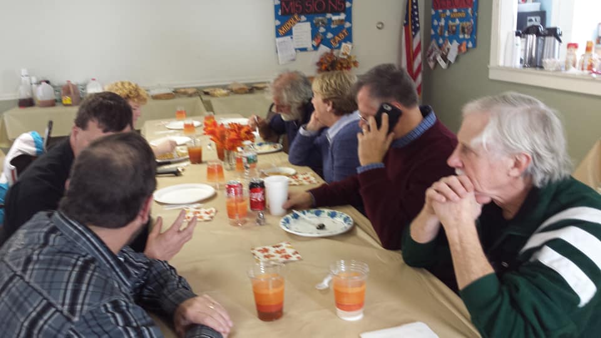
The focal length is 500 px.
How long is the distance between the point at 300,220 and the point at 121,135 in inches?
34.1

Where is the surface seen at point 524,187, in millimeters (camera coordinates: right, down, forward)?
(554, 46, 1235)

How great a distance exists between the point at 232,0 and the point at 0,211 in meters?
3.62

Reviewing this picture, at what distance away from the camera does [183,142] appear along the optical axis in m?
3.41

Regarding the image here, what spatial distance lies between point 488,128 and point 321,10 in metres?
4.68

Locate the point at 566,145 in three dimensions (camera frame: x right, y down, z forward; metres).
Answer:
(0.65, -0.06, 1.21)

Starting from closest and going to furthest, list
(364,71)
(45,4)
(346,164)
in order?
(346,164), (45,4), (364,71)

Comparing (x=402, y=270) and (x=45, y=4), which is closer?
(x=402, y=270)

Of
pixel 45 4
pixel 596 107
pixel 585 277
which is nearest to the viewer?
pixel 585 277

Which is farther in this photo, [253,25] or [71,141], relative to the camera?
[253,25]

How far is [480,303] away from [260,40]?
485cm

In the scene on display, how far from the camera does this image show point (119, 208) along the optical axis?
3.44 feet

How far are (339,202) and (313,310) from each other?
851mm

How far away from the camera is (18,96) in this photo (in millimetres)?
5016

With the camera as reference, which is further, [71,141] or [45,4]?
[45,4]

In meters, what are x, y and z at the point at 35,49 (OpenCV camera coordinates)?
(-2.66, -1.20, 5.03)

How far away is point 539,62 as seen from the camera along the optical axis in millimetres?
4070

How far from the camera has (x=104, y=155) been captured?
1045 millimetres

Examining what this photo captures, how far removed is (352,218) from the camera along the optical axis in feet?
6.05

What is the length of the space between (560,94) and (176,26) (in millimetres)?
3721

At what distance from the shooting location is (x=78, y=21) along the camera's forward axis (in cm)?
505

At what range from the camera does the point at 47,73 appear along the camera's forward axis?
5.10 m

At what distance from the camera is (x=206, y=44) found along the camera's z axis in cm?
542
